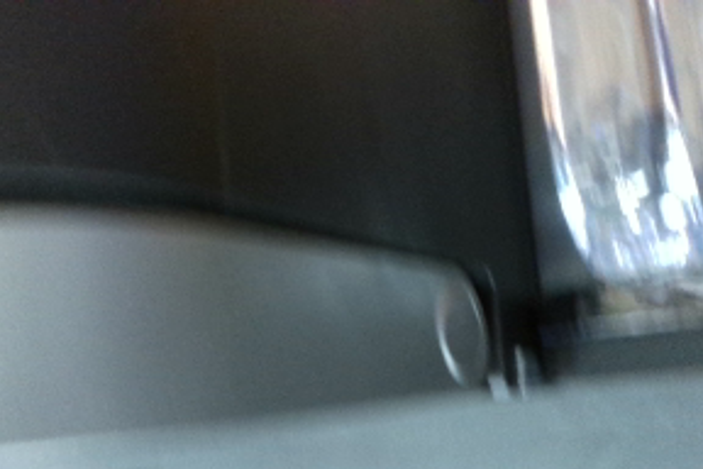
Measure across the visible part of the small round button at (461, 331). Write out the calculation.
Real size ≈ 2.8 cm
Edge pixels: (448, 278), (475, 387)
Size in pixels = √((475 − 448)² + (387 − 278)²) = 112 px
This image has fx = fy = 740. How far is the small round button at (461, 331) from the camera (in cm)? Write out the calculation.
Distance = focal length × real size ÷ size in pixels = 740 × 2.8 ÷ 112 = 18.5 cm
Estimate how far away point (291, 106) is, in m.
0.132
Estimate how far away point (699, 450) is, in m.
0.368
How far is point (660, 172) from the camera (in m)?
0.159
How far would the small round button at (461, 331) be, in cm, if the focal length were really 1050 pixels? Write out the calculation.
Distance = focal length × real size ÷ size in pixels = 1050 × 2.8 ÷ 112 = 26.2 cm
